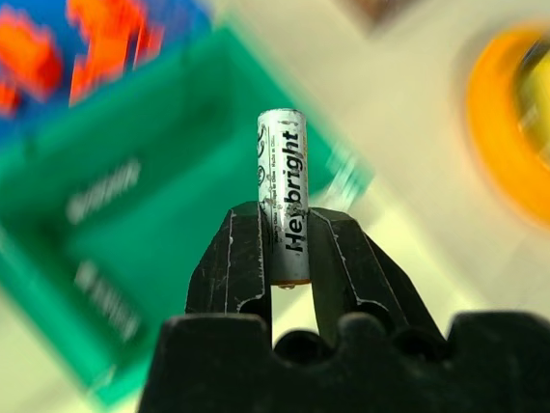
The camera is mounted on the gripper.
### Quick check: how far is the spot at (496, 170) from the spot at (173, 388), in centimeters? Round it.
31 cm

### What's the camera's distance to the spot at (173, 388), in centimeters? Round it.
5 cm

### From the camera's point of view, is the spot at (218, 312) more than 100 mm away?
No

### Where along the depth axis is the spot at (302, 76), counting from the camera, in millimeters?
280 mm

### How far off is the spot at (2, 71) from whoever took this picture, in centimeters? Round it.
22 cm

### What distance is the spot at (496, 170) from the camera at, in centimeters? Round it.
29 cm

